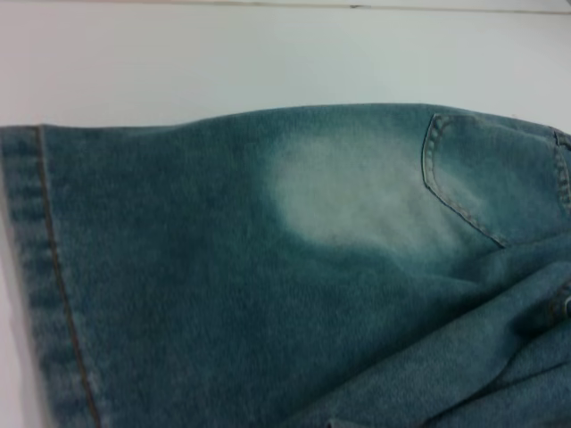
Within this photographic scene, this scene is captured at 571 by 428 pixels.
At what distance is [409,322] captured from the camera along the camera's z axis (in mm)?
259

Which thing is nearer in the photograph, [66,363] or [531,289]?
[66,363]

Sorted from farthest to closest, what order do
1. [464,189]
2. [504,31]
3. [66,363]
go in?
1. [504,31]
2. [464,189]
3. [66,363]

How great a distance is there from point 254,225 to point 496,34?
0.412 meters

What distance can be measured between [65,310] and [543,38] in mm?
582

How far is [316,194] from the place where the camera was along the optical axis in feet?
0.949

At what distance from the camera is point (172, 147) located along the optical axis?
0.265 m

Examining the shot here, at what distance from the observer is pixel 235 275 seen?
0.780ft

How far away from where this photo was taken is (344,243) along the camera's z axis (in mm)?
276

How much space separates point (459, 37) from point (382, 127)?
217mm

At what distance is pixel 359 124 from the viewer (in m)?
0.336

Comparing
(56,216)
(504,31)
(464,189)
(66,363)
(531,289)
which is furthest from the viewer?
(504,31)

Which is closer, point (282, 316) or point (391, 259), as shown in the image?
point (282, 316)

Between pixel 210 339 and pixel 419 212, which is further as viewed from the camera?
pixel 419 212

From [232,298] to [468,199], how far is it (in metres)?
0.180

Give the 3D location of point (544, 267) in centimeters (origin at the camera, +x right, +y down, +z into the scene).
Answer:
(14.3, 2.8, 29.6)

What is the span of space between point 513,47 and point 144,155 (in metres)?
0.433

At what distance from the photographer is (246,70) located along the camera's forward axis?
340 mm

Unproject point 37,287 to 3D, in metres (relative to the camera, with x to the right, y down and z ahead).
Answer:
(-0.090, 0.026, 0.203)

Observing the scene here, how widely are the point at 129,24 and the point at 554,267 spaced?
276 millimetres

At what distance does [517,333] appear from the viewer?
263 mm

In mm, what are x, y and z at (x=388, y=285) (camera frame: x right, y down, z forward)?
(53, 34, 266)

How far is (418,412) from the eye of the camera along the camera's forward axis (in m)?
0.211
